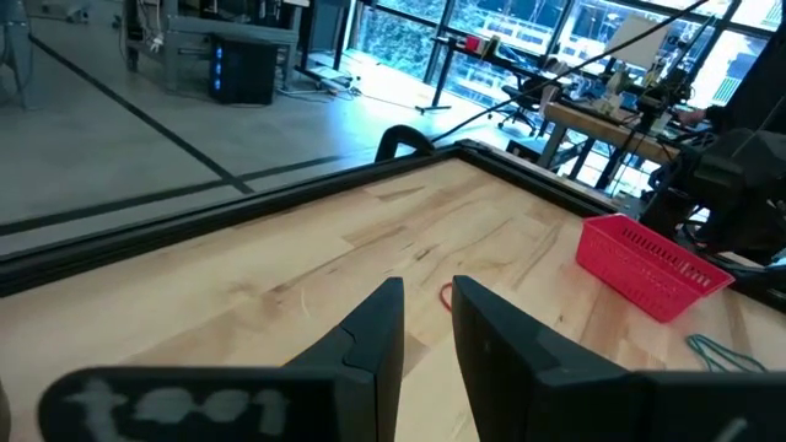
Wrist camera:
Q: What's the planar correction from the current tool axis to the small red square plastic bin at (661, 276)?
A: right by 28.4 cm / down by 14.8 cm
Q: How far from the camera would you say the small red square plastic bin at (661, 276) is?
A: 43.8 cm
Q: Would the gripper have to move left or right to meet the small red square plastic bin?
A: right
